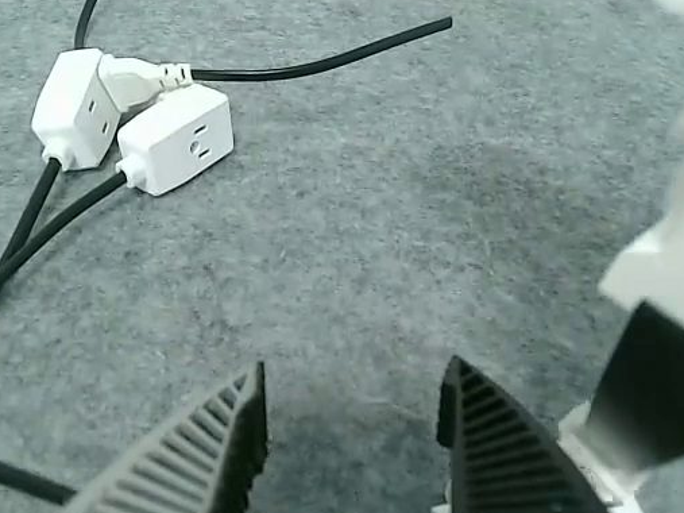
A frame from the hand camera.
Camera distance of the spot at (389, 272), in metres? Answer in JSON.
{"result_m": 0.248}
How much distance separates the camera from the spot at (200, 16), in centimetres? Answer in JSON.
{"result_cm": 37.0}
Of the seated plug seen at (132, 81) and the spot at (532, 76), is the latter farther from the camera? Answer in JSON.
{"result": true}
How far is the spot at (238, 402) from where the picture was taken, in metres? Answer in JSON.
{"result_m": 0.108}
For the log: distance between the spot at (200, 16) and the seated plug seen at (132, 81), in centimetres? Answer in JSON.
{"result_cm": 12.3}
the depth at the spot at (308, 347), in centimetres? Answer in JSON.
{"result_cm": 21.8}
